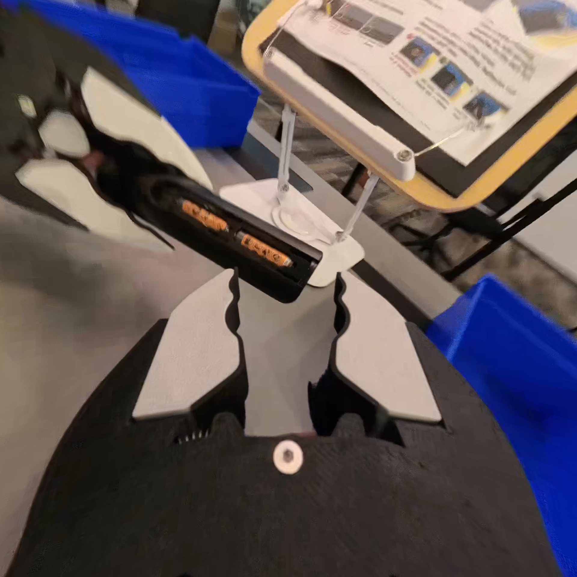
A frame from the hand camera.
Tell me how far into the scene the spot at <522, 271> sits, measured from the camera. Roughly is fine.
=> roughly 287 centimeters
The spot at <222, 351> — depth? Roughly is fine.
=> roughly 8 centimeters
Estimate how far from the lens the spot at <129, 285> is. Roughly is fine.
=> roughly 24 centimeters
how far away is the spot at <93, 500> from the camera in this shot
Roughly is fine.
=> roughly 5 centimeters
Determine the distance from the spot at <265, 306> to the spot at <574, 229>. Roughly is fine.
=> roughly 463 centimeters
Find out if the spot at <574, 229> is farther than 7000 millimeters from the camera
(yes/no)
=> no
